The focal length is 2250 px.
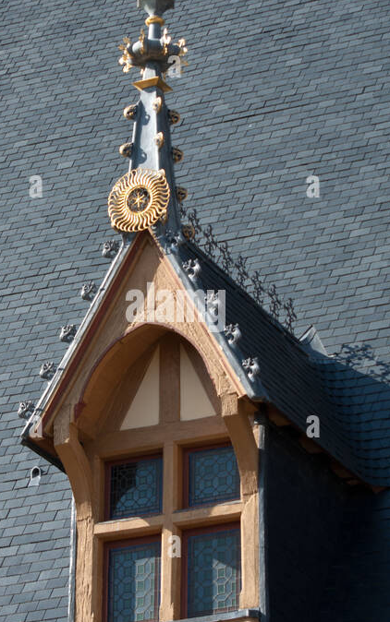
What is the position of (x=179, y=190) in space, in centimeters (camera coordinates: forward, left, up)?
(1641, 11, 88)

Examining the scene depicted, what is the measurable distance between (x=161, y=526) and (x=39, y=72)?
24.0ft

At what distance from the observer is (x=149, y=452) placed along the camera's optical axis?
1557 centimetres

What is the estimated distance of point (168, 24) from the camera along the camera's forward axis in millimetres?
21018

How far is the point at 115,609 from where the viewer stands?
1514 cm

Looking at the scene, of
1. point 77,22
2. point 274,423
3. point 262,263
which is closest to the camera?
point 274,423

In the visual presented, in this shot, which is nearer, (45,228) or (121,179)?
(121,179)

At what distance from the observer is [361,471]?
15.8 m

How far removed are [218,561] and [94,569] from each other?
86 centimetres

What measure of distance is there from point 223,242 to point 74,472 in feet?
10.2

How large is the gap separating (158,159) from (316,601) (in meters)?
3.55

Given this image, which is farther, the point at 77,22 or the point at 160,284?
the point at 77,22

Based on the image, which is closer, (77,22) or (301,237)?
(301,237)

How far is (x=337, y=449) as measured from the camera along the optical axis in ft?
51.3

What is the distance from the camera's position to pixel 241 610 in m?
14.5

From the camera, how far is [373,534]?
15486 mm

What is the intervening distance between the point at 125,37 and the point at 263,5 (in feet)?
4.43

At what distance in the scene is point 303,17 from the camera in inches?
798

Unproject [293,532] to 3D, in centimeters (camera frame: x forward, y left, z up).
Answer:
(1512, -66, -149)

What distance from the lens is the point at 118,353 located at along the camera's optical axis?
51.6 ft

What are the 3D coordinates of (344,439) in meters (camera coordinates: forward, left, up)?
(15.93, -1.06, -0.91)

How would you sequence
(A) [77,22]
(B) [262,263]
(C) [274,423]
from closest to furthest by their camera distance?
(C) [274,423] < (B) [262,263] < (A) [77,22]

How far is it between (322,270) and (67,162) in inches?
136
